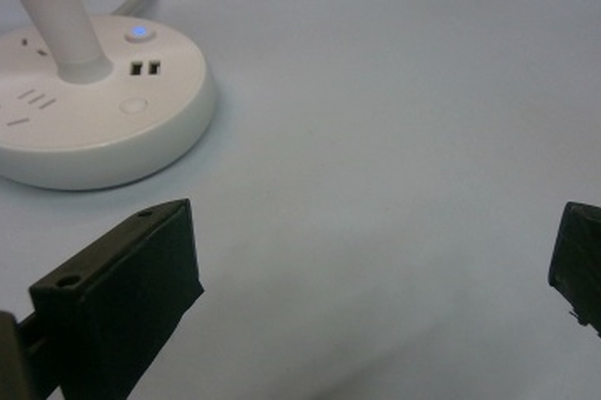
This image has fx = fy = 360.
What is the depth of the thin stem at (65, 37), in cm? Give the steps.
Real span ≈ 2.0 cm
Endpoints: (49, 45), (90, 25)
Span in the image = √((90 − 49)² + (45 − 25)²) = 46 px
Depth = focal length × real span / span in the image = 360 × 2.0 / 46 = 15.7 cm
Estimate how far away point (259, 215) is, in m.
0.17
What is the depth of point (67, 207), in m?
0.16
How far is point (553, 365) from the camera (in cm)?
14.8
